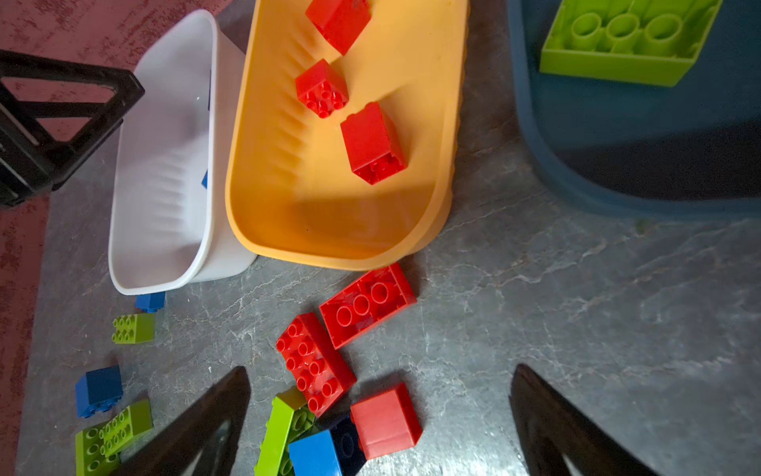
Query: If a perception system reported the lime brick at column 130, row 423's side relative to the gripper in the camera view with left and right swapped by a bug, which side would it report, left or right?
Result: right
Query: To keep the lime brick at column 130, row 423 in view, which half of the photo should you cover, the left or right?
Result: right
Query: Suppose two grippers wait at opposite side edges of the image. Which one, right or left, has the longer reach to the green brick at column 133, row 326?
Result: right
